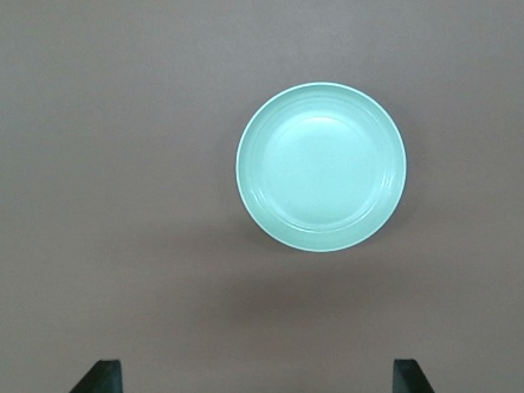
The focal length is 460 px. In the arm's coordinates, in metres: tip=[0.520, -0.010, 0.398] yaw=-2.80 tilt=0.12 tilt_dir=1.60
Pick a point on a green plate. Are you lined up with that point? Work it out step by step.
Green plate: at (319, 168)
Going straight down, the gripper lands at: (291, 181)
Offset right in the image ≈ 0.035 m
Offset up in the image ≈ 0.015 m
Image right, in the arm's axes = (cos(yaw), sin(yaw)) = (cos(-2.80), sin(-2.80)) = (-0.942, -0.335)
Image up, in the arm's axes = (-sin(yaw), cos(yaw)) = (0.335, -0.942)
Move = offset right * image right + offset up * image up = 0.035 * (-0.942, -0.335) + 0.015 * (0.335, -0.942) = (-0.028, -0.026) m
New position = tip + move = (0.520, -0.010) + (-0.028, -0.026) = (0.492, -0.036) m
Distance to move = sqrt((-0.028)^2 + (-0.026)^2) = 0.038 m
Lined up (within 0.02 m)? 0.038 >= 0.02, so no
